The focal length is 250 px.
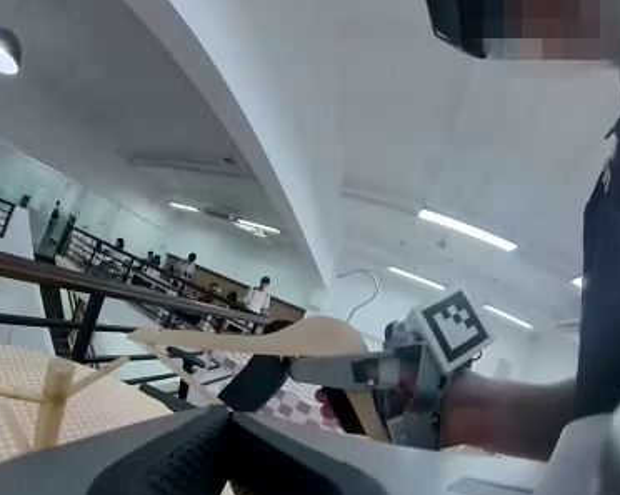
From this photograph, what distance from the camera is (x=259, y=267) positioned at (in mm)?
6454

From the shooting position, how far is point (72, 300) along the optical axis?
3.859 metres

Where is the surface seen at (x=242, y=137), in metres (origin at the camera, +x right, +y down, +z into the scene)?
(-0.432, -0.783, 1.689)

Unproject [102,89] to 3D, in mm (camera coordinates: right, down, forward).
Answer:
(-3453, -3151, 3282)

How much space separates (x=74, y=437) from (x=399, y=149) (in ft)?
13.117

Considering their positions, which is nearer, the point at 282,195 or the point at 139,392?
the point at 139,392

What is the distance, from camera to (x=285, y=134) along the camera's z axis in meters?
2.122

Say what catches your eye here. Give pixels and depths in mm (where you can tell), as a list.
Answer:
- hanger (252,340)
- small wooden coat rack (47,400): 95 mm

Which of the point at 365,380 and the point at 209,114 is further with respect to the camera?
the point at 209,114

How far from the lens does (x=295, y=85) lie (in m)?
2.134

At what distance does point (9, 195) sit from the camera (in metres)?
3.239

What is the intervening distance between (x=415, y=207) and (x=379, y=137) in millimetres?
1536

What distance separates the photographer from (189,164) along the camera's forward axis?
5.334 meters

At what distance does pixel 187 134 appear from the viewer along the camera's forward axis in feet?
14.473

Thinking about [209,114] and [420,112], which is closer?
[420,112]

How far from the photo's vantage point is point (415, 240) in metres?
5.431

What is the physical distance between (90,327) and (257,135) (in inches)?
60.11

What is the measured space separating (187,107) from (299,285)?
4688mm
